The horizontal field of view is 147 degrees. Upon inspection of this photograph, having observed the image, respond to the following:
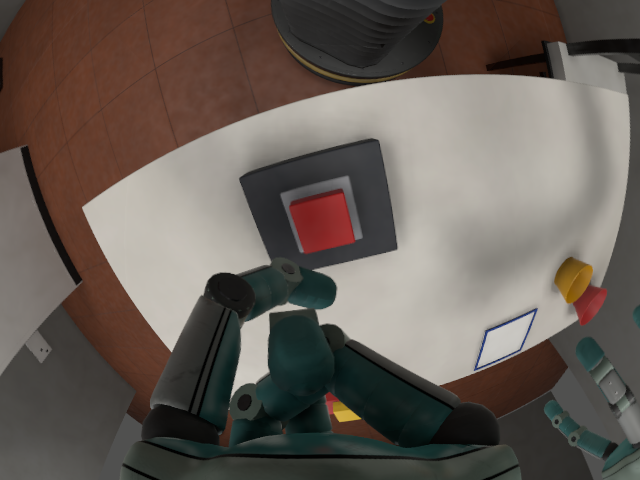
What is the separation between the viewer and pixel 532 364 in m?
1.795

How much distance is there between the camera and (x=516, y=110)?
21.7 centimetres

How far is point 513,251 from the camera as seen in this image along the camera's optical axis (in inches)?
12.11

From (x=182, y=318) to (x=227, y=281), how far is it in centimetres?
37.2

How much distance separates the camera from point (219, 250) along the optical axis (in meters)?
0.307

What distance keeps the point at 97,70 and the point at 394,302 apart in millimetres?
1631

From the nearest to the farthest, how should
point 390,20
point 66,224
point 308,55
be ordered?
point 390,20
point 308,55
point 66,224

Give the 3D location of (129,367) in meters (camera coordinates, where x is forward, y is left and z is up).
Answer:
(1.771, 1.935, -1.295)

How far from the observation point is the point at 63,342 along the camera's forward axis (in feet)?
4.388

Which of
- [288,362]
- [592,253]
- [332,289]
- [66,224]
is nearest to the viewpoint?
[288,362]

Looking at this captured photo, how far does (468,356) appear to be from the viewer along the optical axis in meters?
0.420

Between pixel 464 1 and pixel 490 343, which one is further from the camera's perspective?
pixel 464 1

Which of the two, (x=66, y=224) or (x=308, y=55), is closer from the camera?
(x=308, y=55)

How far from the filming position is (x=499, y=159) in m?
0.249

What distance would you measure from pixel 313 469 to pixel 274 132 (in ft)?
0.882

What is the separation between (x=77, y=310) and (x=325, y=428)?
270.1 cm

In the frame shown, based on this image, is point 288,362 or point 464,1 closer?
point 288,362

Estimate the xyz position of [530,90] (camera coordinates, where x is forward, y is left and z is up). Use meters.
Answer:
(0.202, -0.278, 0.197)

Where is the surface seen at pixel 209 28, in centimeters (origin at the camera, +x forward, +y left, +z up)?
(69.5, 45.8, 87.7)

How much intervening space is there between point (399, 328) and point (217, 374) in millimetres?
369

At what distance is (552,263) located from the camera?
0.320 meters

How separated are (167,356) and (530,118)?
7.608ft

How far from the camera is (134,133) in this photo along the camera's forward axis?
0.879 metres
